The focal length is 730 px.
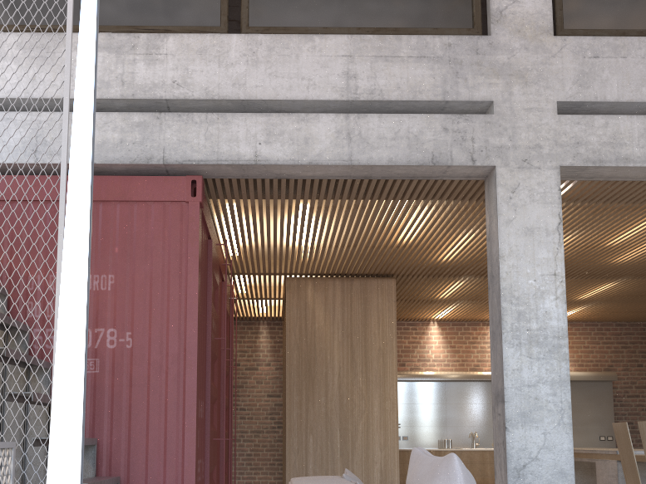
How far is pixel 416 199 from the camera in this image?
7130 mm

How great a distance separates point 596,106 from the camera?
650cm

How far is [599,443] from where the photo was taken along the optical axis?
13026mm

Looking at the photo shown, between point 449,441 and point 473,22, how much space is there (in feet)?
26.4

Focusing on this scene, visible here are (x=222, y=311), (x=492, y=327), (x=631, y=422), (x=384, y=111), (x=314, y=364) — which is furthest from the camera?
(x=631, y=422)

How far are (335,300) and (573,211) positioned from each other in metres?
3.46

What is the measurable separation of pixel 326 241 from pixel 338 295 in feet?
5.40

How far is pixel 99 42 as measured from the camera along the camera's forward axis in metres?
6.28

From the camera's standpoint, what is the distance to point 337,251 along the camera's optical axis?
31.9 feet

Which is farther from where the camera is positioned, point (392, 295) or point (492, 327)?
point (392, 295)

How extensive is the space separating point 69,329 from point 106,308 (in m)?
4.10

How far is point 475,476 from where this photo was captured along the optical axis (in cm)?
1210

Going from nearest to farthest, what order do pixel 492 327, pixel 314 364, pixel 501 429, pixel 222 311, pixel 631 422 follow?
pixel 501 429 → pixel 492 327 → pixel 222 311 → pixel 314 364 → pixel 631 422

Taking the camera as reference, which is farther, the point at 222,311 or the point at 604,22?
the point at 222,311

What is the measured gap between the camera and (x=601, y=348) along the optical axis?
1393 centimetres

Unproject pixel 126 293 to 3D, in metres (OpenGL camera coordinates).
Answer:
(-1.59, -0.41, -5.85)

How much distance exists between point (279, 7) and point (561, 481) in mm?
4555

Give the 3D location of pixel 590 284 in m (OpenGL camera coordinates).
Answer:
(3.86, -0.63, -10.77)

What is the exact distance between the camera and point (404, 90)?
6329 mm

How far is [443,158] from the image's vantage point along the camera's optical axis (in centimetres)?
619

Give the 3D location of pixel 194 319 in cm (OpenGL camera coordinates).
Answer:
(-104, -62, -581)

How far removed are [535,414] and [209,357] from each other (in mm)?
2969
